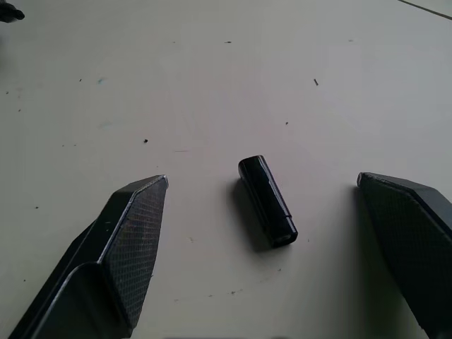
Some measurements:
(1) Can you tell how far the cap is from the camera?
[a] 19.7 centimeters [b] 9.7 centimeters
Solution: b
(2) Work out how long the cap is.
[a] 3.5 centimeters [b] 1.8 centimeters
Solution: a
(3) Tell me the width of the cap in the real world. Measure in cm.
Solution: 1.0 centimeters
